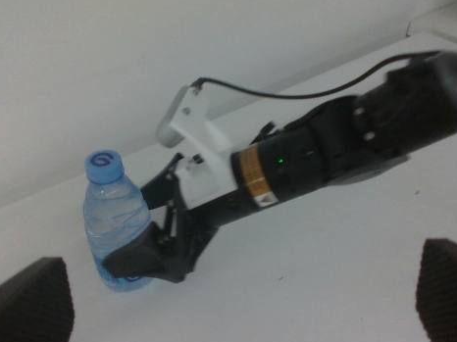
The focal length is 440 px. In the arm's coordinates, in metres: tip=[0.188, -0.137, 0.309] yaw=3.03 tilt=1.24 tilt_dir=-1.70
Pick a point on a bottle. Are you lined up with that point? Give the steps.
Bottle: at (113, 217)
Going straight down, the gripper lands: below the picture
Error right in the picture ≈ -0.104 m
Error up in the picture ≈ 0.219 m
Picture right, in the arm's axes = (cos(yaw), sin(yaw)) = (cos(3.03), sin(3.03)) = (-0.994, 0.111)
Picture up, in the arm's axes = (-sin(yaw), cos(yaw)) = (-0.111, -0.994)
Move = error right × picture right + error up × picture up = -0.104 × (-0.994, 0.111) + 0.219 × (-0.111, -0.994) = (0.079, -0.229) m
Target = tip + move = (0.188, -0.137) + (0.079, -0.229) = (0.267, -0.366) m
Length of the move = √(0.079² + (-0.229)²) = 0.242 m
Lined up (within 0.02 m)? 0.242 ≥ 0.02, so no
